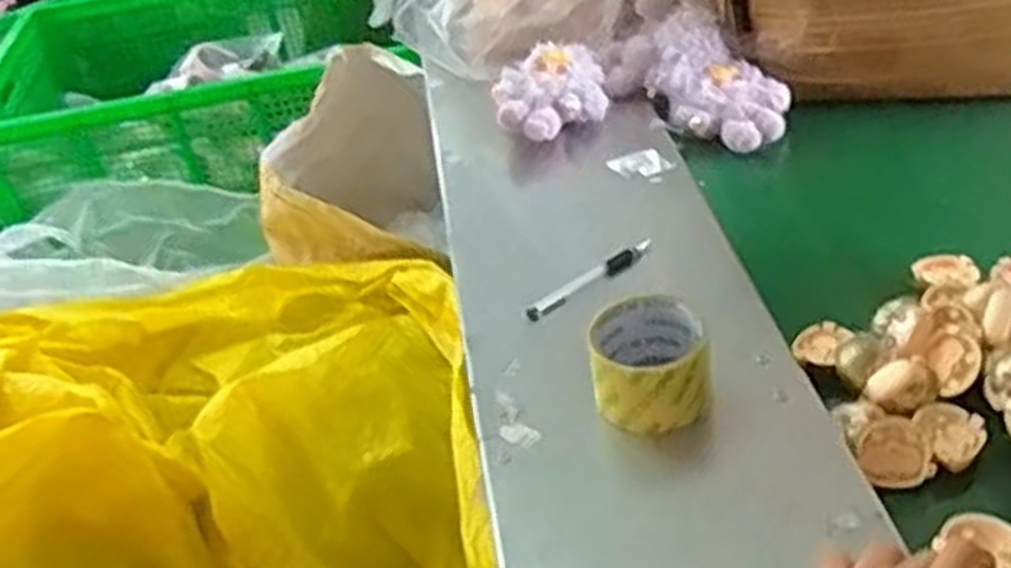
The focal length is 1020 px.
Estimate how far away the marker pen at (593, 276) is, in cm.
85.7
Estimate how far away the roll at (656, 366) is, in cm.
72.7
